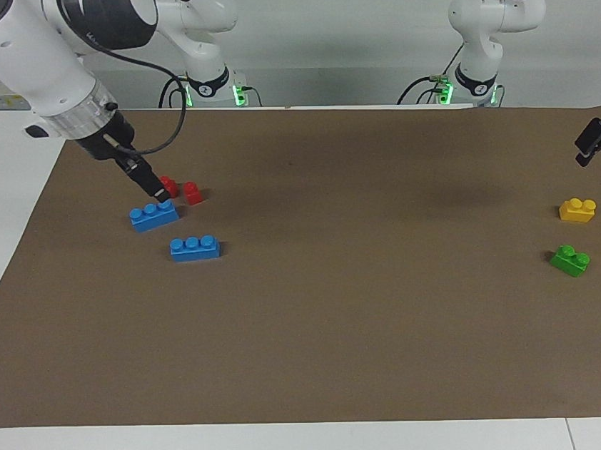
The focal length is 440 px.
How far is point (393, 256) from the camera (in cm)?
98.0
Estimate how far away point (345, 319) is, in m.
0.894
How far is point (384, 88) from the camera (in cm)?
202.0
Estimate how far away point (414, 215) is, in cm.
104.3
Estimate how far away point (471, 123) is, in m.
1.216
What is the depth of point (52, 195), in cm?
105.3
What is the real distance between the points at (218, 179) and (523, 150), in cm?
79.8
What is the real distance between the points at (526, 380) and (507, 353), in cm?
5.6
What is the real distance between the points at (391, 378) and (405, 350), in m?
0.060
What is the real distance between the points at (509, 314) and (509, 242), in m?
0.172
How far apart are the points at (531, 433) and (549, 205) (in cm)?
51.5
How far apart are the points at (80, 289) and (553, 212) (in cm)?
107.4
